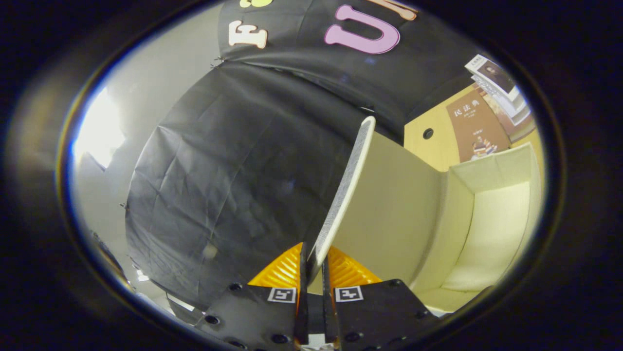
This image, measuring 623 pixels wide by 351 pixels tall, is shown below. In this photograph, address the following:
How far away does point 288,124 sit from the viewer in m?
0.707

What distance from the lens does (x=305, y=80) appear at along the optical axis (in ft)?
2.359

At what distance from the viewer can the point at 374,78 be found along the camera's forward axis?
0.591 m

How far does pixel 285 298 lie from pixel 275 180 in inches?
24.64

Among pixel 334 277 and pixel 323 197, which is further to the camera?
pixel 323 197

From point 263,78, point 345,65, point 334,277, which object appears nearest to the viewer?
point 334,277

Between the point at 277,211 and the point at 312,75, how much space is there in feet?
2.704

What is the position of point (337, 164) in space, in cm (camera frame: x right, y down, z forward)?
(10.3, -9.4, 72.8)

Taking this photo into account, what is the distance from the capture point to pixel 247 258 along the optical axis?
573 millimetres

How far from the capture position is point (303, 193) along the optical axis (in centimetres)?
67.6

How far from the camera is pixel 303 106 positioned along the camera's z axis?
73.0cm

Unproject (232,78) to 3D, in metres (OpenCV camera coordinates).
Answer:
(-0.495, -0.717, 0.669)

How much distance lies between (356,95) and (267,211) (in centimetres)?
79.8

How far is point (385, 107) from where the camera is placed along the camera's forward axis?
727 mm

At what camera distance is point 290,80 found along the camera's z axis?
704mm

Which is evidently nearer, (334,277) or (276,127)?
(334,277)

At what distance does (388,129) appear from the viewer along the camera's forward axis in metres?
0.799

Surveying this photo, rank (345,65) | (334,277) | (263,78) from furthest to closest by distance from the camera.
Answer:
1. (263,78)
2. (345,65)
3. (334,277)

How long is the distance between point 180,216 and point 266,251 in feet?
1.495

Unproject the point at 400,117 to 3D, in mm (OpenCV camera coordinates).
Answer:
(485, -417, 746)

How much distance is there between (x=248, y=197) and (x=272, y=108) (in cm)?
50.2

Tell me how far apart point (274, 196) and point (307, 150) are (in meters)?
0.276
